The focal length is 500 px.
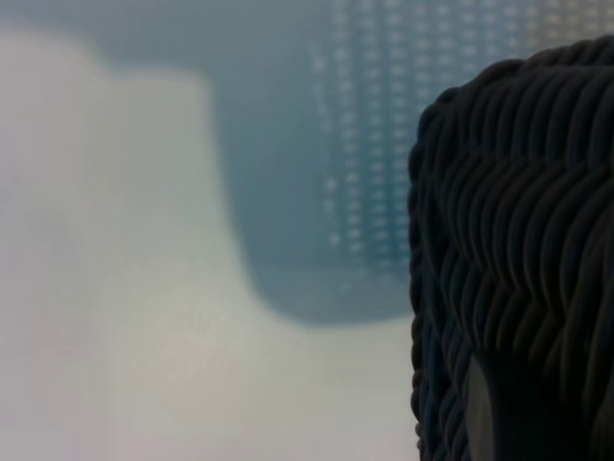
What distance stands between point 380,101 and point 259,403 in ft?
0.45

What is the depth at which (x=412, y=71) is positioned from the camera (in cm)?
19.1

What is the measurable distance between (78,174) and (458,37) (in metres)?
0.15

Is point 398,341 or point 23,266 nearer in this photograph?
point 23,266

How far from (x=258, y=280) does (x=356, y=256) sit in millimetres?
43

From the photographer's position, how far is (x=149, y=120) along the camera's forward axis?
16.4cm

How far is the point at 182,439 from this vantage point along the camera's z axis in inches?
8.18

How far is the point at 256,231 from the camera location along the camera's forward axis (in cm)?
19.1

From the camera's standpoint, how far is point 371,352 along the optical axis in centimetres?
22.8

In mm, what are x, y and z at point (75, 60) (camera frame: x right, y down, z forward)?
(-72, -48, 152)

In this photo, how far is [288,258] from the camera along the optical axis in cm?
19.9

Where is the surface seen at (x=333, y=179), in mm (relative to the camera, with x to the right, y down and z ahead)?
(8, -15, 195)

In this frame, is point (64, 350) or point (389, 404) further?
point (389, 404)

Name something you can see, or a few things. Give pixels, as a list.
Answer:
- braided weave (518, 241)

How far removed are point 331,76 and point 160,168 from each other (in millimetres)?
69

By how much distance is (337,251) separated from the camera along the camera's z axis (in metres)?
0.20

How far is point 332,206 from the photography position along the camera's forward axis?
19.8 centimetres
